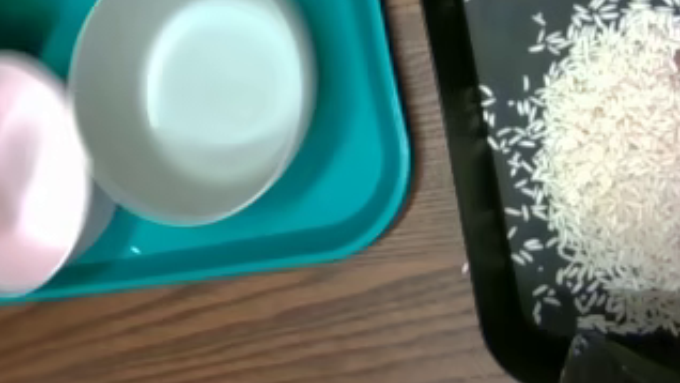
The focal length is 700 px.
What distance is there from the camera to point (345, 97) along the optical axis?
32.3 cm

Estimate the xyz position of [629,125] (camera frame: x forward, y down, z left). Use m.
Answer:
(0.285, -0.027, -0.109)

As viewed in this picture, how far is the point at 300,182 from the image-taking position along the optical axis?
0.335m

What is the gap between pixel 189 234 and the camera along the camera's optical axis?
359mm

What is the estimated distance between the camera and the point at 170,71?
0.347 metres

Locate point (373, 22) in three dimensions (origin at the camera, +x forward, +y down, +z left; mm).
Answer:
(307, -75, -14)

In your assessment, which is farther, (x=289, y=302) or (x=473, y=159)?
(x=289, y=302)

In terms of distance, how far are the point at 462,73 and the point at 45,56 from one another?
23.5cm

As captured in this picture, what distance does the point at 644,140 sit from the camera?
0.930 ft

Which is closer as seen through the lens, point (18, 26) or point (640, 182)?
point (640, 182)

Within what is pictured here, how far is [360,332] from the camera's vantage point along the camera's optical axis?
33.7 cm

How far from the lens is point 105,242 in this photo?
376 mm

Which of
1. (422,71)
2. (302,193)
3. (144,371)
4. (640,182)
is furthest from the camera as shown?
(144,371)

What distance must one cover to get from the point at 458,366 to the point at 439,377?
0.010 m

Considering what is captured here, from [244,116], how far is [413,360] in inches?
5.36

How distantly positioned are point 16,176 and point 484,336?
0.260 m

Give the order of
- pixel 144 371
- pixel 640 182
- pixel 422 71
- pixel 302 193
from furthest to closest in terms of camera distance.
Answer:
pixel 144 371 > pixel 302 193 > pixel 422 71 > pixel 640 182

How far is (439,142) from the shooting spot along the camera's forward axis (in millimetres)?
313

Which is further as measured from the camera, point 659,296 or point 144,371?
point 144,371

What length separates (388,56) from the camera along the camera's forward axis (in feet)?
0.997

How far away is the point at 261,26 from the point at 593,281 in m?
0.180

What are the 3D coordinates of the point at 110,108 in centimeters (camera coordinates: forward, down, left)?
(33.9, -4.2, 11.7)

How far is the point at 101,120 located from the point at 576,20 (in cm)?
22.0
